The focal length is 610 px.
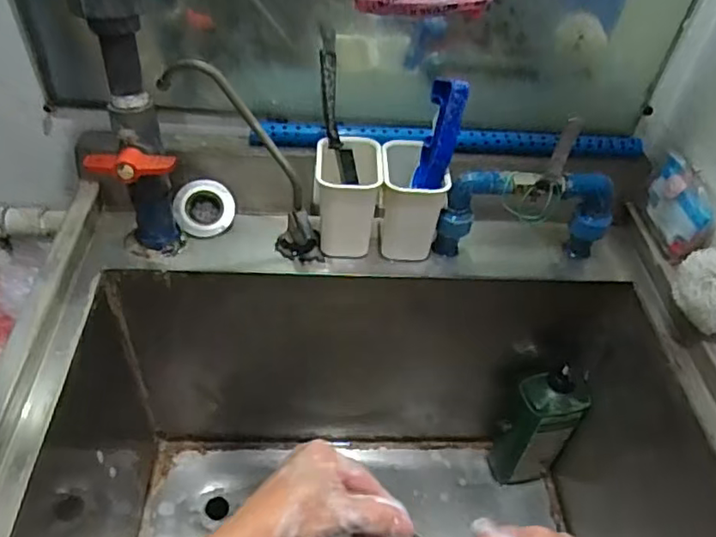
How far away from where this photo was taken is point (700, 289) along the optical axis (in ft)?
1.95

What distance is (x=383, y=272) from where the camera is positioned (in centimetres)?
73.5

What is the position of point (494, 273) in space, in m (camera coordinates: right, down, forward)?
(0.166, 0.006, 0.744)

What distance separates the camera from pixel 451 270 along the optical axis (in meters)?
0.74

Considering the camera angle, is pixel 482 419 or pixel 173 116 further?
pixel 482 419

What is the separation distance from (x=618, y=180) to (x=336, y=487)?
1.867 feet

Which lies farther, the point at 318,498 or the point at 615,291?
the point at 615,291

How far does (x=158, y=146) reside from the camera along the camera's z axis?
2.092 ft

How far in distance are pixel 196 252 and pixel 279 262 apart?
0.10 meters

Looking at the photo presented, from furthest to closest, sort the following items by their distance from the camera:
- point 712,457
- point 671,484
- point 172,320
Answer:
1. point 172,320
2. point 671,484
3. point 712,457

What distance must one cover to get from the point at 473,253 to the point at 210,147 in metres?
0.34

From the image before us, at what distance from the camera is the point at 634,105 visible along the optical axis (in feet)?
2.44

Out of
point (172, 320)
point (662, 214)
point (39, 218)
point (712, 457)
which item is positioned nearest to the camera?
point (712, 457)

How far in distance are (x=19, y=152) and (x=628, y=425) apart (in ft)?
2.71

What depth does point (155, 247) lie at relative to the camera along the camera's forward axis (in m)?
0.69

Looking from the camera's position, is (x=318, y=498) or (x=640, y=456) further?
(x=640, y=456)

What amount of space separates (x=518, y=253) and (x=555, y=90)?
199mm

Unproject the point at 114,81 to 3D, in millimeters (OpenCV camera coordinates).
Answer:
(-237, -181, 596)

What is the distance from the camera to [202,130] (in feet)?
2.48

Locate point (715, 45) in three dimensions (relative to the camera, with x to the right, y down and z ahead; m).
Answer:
(0.393, -0.246, 0.674)

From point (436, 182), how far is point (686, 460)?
15.01 inches

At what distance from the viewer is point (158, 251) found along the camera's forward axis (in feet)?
2.28

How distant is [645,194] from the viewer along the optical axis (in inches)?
29.81
